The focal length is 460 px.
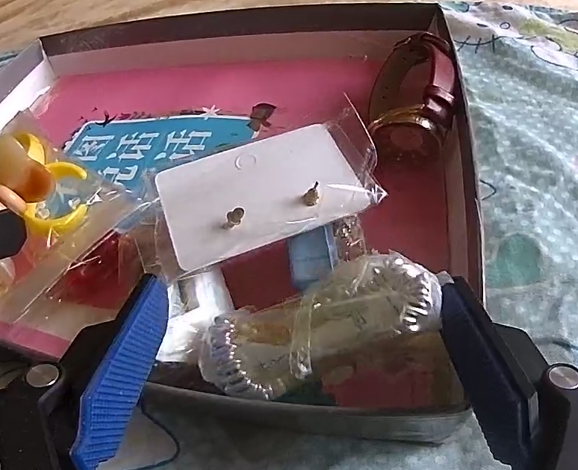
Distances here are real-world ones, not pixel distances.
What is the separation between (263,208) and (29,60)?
27.7 centimetres

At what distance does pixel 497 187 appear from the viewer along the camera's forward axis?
0.182m

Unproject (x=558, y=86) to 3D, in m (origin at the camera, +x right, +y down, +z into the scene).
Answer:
(0.154, -0.080, 0.218)

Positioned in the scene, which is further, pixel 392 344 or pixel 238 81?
pixel 238 81

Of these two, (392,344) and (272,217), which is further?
(272,217)

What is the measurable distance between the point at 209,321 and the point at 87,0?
47.3 cm

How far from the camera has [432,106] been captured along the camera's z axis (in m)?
0.173

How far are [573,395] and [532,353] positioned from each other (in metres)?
0.015

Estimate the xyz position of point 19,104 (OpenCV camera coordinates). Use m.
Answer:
(-0.204, -0.090, 0.291)

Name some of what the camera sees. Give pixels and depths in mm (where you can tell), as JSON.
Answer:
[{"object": "brown watch", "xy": [419, 102], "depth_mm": 178}, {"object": "silver bracelet", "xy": [331, 327]}, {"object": "earring card", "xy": [261, 193], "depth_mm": 142}]

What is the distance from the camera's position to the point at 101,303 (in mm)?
175

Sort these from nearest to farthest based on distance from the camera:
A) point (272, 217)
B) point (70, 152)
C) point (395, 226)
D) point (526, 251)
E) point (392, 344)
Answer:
point (392, 344), point (272, 217), point (526, 251), point (395, 226), point (70, 152)

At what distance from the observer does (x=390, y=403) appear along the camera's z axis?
13.6 cm

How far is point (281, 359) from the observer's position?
114 millimetres

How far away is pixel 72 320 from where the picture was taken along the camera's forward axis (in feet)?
0.564

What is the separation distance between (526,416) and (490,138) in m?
0.165

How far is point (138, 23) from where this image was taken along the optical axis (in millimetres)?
281

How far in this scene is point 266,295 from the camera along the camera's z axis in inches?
6.67
